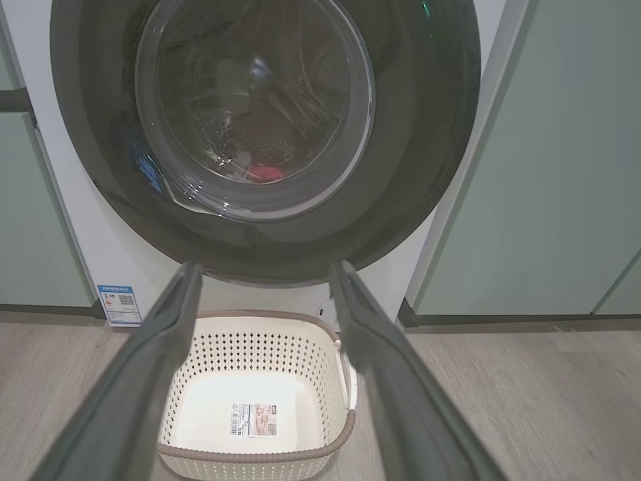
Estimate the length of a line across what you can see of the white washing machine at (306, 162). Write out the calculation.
True size ~ 54.6 cm
Edge pixels: (48, 162), (459, 162)
Size in pixels = 459 - 48 = 411 px
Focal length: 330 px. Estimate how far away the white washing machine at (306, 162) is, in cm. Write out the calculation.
Depth = focal length * true size / size in pixels = 330 * 54.6 / 411 = 43.8 cm
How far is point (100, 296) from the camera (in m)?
0.632
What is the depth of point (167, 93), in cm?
44.3
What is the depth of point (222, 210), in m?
0.504
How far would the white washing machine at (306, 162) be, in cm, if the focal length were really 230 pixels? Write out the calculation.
Depth = focal length * true size / size in pixels = 230 * 54.6 / 411 = 30.6 cm
